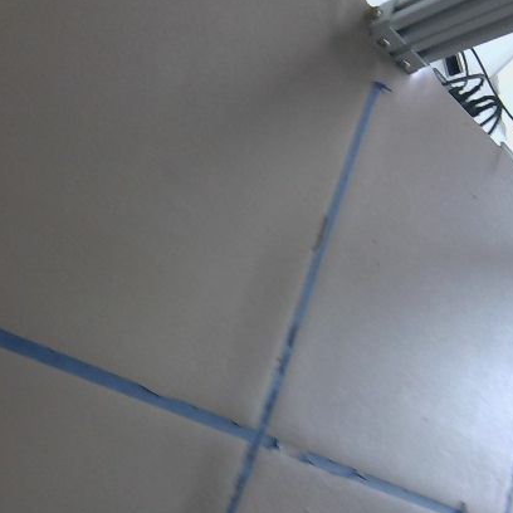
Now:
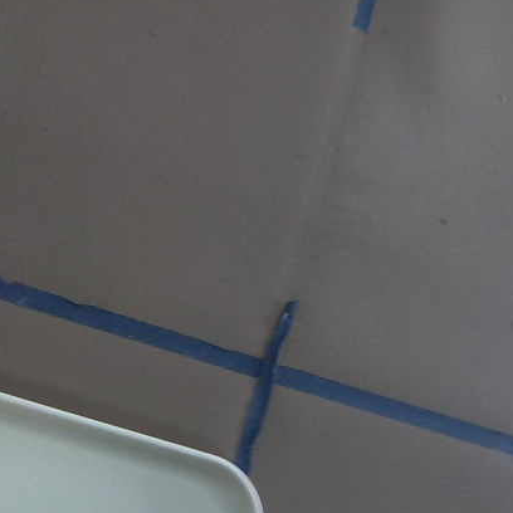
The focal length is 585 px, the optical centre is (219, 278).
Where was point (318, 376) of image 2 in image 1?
out of view
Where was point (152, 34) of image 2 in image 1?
out of view
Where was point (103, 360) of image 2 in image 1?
out of view
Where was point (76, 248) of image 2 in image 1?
out of view
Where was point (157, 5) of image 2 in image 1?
out of view
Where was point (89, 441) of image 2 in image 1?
out of view
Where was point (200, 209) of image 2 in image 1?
out of view
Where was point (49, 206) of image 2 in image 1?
out of view
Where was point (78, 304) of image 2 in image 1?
out of view
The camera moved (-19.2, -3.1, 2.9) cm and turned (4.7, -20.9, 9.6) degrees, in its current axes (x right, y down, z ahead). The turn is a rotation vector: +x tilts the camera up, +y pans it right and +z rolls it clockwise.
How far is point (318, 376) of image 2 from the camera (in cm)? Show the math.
Match in image 1: out of view, so can't triangulate
Depth by eye ≈ 30.2 cm
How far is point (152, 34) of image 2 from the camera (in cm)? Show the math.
Match in image 1: out of view, so can't triangulate
Depth by eye ≈ 31.2 cm
